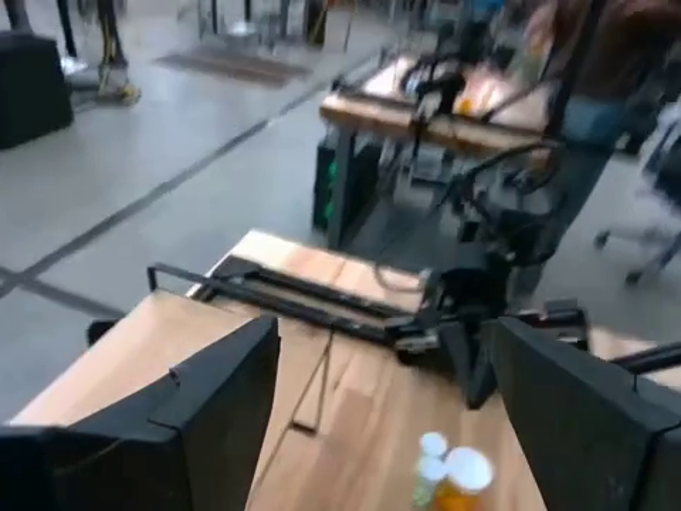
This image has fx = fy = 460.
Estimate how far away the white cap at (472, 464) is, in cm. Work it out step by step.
Real span ≈ 4.2 cm
Endpoints: (454, 484), (483, 454)
Apparent span = √((483 − 454)² + (484 − 454)²) = 42 px
Depth = focal length × real span / apparent span = 460 × 4.2 / 42 = 46.0 cm
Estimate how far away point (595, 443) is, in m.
0.069
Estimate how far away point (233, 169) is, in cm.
290.2
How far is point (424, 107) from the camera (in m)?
1.586
